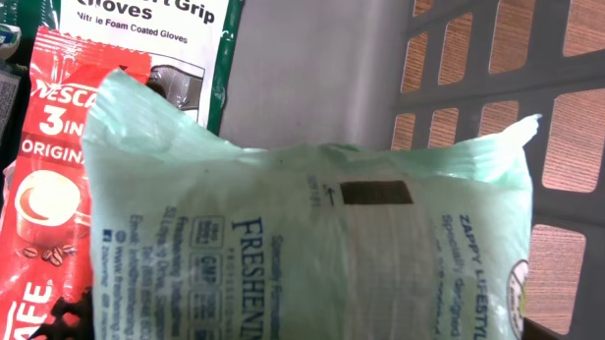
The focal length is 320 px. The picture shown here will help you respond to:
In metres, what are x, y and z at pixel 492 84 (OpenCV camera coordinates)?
(0.064, -0.029, 0.106)

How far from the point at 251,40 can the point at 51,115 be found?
3.25 inches

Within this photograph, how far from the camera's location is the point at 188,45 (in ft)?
0.422

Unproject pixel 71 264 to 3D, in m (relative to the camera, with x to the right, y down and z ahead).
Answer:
(-0.072, 0.030, 0.099)

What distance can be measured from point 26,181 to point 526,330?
0.451ft

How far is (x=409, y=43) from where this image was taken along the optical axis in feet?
0.487

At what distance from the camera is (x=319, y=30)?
6.05 inches

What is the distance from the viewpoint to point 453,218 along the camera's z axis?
6.0 cm

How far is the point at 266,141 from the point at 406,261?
0.347ft

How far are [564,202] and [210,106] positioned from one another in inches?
4.94

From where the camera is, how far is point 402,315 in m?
0.052

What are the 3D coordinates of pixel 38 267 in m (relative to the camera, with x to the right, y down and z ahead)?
(-0.081, 0.030, 0.097)

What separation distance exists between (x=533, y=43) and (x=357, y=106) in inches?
3.03

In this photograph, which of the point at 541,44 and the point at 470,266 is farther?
the point at 541,44

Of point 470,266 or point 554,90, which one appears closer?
point 470,266

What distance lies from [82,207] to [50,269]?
0.021 metres

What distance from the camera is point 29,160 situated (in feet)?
0.327

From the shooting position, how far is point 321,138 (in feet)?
0.514

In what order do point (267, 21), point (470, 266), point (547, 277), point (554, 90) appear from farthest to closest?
1. point (547, 277)
2. point (267, 21)
3. point (554, 90)
4. point (470, 266)

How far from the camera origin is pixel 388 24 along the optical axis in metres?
0.157

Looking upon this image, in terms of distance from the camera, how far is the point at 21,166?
3.90 inches

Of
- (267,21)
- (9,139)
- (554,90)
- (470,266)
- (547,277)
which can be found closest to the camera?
(470,266)

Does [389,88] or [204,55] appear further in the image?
[389,88]
